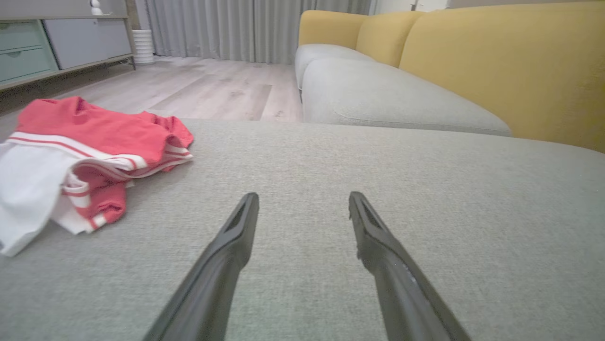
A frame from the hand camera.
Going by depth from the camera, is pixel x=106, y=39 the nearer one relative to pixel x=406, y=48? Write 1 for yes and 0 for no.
0
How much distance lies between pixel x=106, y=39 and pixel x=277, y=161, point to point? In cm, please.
Close to 266.2 cm.
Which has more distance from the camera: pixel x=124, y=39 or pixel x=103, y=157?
Farther: pixel x=124, y=39
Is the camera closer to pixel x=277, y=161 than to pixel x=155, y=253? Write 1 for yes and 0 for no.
0
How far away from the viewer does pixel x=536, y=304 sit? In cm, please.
Its depth is about 15.5 cm.
